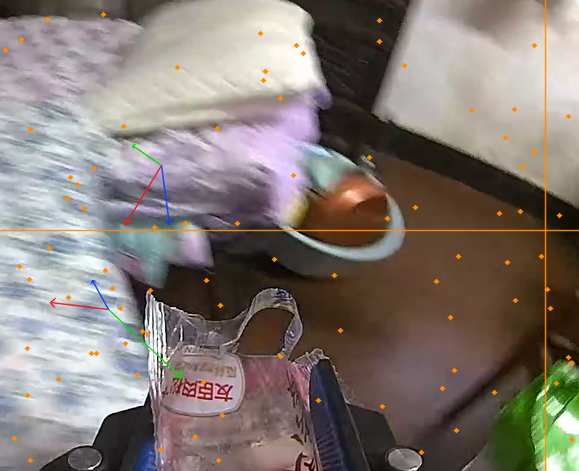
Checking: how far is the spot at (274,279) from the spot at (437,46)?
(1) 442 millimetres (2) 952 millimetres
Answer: (2)
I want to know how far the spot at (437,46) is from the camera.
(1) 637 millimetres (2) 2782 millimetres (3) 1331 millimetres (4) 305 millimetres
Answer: (3)
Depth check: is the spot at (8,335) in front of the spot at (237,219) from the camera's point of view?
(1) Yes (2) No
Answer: (1)
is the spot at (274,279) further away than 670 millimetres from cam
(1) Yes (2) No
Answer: (1)
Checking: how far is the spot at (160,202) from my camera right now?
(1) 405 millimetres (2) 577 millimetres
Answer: (2)
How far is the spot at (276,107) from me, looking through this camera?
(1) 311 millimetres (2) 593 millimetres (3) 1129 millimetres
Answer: (2)
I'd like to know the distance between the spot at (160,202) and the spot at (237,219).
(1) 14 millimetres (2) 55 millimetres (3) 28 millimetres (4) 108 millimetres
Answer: (4)
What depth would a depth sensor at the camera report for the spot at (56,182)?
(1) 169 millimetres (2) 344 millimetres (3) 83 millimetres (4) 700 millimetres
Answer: (2)
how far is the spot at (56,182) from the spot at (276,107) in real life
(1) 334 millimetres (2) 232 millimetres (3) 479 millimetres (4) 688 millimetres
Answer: (1)
